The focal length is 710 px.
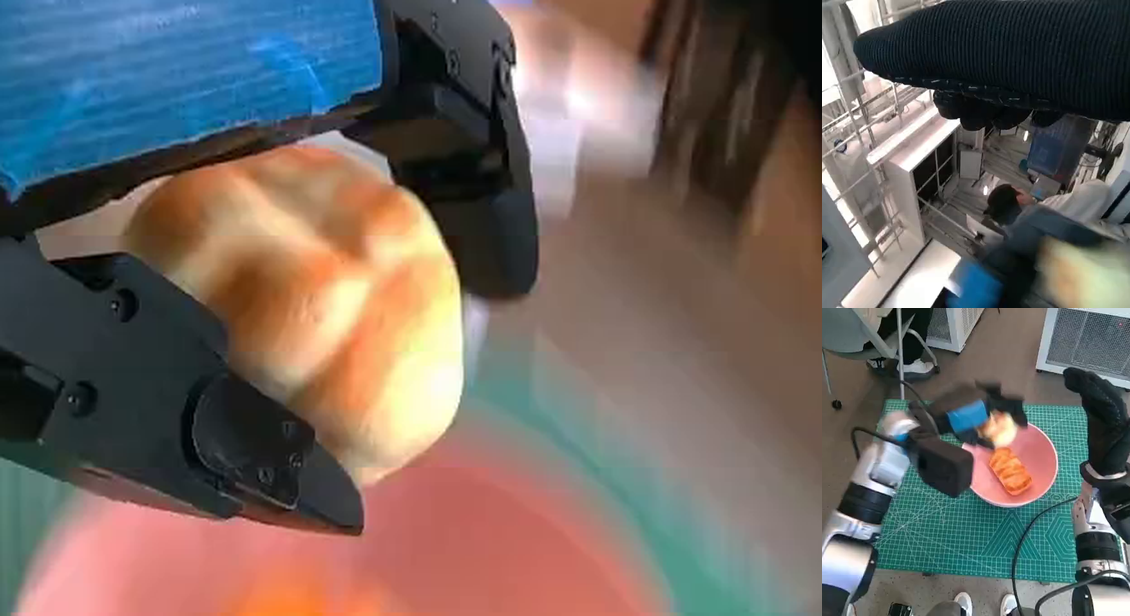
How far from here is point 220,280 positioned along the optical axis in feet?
0.389

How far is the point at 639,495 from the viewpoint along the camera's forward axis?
41.2 cm

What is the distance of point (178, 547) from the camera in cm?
25.2

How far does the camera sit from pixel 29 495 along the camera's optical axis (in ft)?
1.092

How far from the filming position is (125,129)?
0.057 meters

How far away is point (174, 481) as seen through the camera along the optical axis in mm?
85

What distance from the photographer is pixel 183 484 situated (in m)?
0.086

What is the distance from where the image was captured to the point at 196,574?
0.255m

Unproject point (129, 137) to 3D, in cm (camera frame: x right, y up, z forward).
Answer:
(-2.3, 1.4, 5.7)

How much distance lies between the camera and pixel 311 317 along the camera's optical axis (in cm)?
11.5
